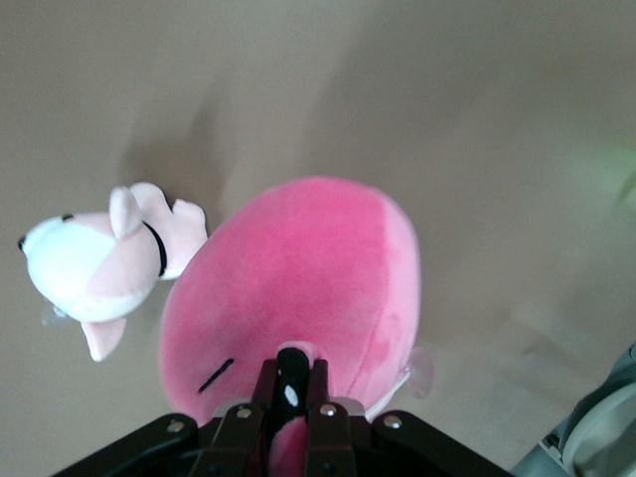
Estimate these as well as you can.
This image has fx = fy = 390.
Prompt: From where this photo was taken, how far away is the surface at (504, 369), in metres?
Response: Seen from the camera, the surface at (504, 369) lies at a depth of 0.629m.

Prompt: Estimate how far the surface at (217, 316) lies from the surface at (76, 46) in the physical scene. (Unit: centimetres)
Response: In the real scene, the surface at (76, 46) and the surface at (217, 316) are separated by 39.8cm, point to point.

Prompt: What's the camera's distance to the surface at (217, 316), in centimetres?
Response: The surface at (217, 316) has a depth from the camera of 16.4cm.

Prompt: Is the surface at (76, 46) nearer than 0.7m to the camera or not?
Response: Yep.

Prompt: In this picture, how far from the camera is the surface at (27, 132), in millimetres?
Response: The surface at (27, 132) lies at roughly 431mm from the camera.

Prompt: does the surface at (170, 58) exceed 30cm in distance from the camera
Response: Yep.

